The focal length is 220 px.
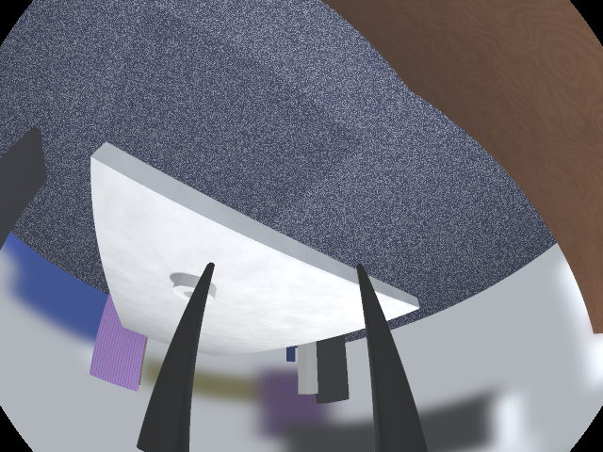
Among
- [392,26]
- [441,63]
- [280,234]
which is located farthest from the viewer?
[392,26]

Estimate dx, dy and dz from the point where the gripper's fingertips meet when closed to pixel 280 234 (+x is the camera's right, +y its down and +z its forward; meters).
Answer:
(-0.013, -0.015, 0.115)

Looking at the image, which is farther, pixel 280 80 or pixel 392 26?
pixel 280 80

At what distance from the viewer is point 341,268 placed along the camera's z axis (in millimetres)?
295

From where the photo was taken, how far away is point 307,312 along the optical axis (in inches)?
15.20

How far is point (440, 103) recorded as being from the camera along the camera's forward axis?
0.52 m

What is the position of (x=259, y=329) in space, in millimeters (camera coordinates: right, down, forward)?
(-104, 255, 493)

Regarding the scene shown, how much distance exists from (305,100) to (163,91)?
670 mm

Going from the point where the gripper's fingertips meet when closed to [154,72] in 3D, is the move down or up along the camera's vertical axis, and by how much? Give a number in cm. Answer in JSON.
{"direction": "up", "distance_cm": 71.9}

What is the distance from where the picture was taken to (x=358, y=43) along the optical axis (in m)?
0.63

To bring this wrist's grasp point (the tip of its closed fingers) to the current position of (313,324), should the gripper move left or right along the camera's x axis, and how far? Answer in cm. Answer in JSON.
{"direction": "right", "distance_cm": 3.7}

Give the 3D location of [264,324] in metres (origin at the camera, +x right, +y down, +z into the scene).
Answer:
(-0.084, 0.223, 0.456)

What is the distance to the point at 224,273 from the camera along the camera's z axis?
269mm

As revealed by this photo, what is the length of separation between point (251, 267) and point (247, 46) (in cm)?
86.6

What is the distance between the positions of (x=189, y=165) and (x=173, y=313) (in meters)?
0.89

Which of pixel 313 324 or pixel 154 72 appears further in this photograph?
pixel 154 72

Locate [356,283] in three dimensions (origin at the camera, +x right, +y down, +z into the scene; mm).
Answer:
(80, 84, 301)

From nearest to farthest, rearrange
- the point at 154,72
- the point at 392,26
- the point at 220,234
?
1. the point at 220,234
2. the point at 392,26
3. the point at 154,72

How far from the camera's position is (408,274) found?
2096 mm

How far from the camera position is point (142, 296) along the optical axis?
36.6cm

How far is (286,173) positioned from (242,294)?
0.91 meters

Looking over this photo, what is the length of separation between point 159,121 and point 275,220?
93.4 cm

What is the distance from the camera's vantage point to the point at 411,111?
0.85 metres

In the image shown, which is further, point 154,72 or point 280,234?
point 154,72

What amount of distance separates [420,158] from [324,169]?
55.1cm

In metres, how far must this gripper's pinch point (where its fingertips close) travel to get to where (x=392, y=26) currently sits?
0.58

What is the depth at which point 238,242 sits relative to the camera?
0.713 ft
